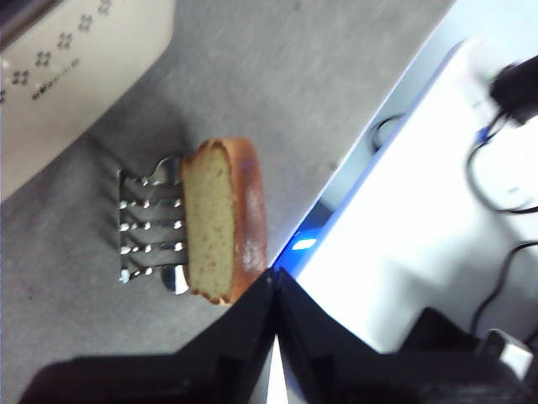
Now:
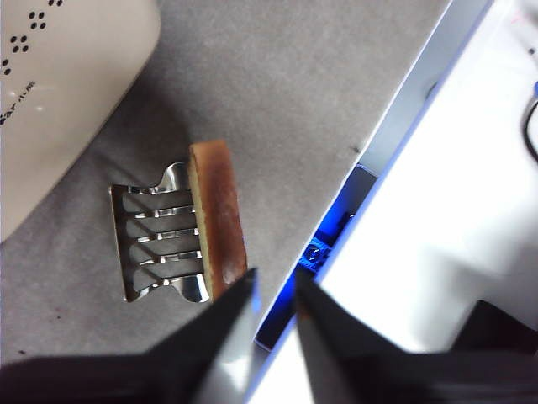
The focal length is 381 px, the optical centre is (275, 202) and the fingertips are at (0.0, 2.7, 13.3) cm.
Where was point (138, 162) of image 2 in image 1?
[132, 152]
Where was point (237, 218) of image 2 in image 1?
[262, 206]
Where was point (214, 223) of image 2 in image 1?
[243, 207]
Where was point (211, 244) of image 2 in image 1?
[237, 227]
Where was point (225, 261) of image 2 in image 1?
[247, 243]
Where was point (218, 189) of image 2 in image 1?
[247, 178]
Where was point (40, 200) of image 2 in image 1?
[31, 176]
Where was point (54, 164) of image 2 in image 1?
[61, 138]
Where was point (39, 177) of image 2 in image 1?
[45, 149]
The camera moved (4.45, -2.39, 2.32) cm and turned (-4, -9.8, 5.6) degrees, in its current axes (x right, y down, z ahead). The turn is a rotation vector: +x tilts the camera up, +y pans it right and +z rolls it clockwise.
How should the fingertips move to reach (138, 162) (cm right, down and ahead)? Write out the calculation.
Match in image 1: (132, 152)
Lens distortion: small
With the camera's turn undone = (132, 152) rotated by (4, 9.8, -5.6) degrees = (196, 138)
Parallax in x = 196 - 138 = 58 px
Pixels from centre = 196 - 275 = -79 px
Depth = (focal length · move right - pixels from centre · move ahead) / parallax = (381 · 4.45 - (-79) · 2.32) / 58 = (1695.45 - (-183.28)) / 58 = 1878.73 / 58 = 32.4 cm
Right of the camera = (x - centre x) · depth / focal length = (138 - 275) · 32.4 / 381 = -11.7 cm
Down from the camera = (y - centre y) · depth / focal length = (162 - 202) · 32.4 / 381 = -3.4 cm
From the fingertips = (right, down, depth) - fingertips = (-11.7, -3.4, 32.4) - (0.0, 2.7, 13.3) = (-11.7, -6.1, 19.1) cm
Between the fingers? no
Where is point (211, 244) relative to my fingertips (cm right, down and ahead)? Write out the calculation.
Match in image 1: (237, 227)
Lens distortion: small
With the camera's turn undone = (237, 227) rotated by (4, 9.8, -5.6) degrees = (304, 201)
Parallax in x = 304 - 211 = 93 px
Pixels from centre = 304 - 275 = 29 px
Depth = (focal length · move right - pixels from centre · move ahead) / parallax = (381 · 4.45 - 29 · 2.32) / 93 = (1695.45 - 67.28) / 93 = 1628.17 / 93 = 17.5 cm
Right of the camera = (x - centre x) · depth / focal length = (211 - 275) · 17.5 / 381 = -2.9 cm
Down from the camera = (y - centre y) · depth / focal length = (244 - 202) · 17.5 / 381 = 1.9 cm
From the fingertips = (right, down, depth) - fingertips = (-2.9, 1.9, 17.5) - (0.0, 2.7, 13.3) = (-2.9, -0.8, 4.2) cm
Between the fingers? no
